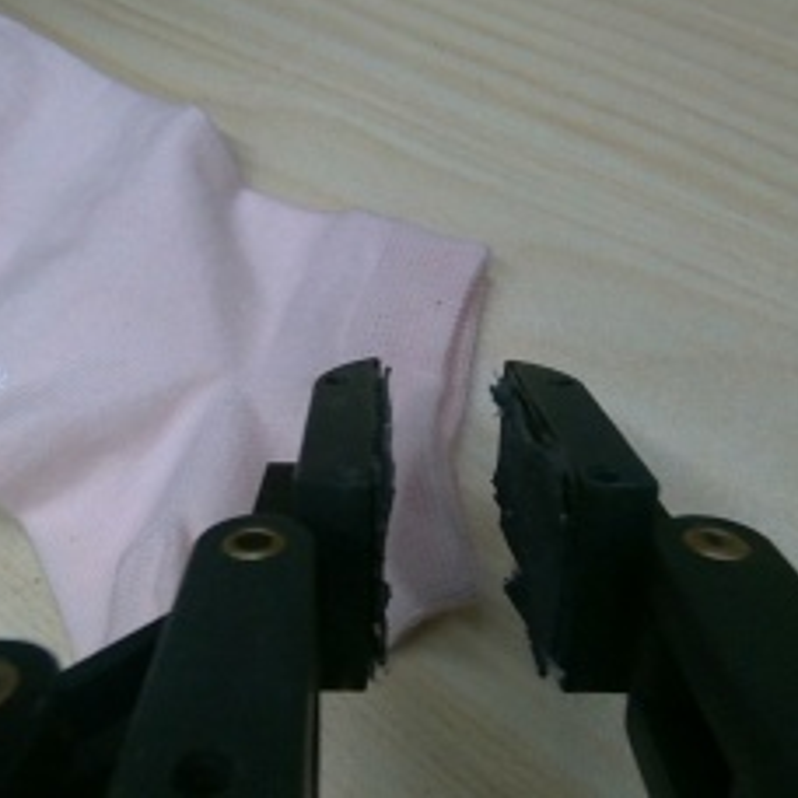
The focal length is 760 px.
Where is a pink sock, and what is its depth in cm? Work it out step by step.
Pixel: (85, 309)
Opposite edges: (12, 510), (202, 116)
Apparent size = √((202 - 12)² + (510 - 116)²) = 437 px
Actual size ≈ 8.3 cm
Distance = focal length · actual size / apparent size = 760 · 8.3 / 437 = 14.4 cm
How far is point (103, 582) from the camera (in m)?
0.105
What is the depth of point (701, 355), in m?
0.134
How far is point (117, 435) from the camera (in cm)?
12.5
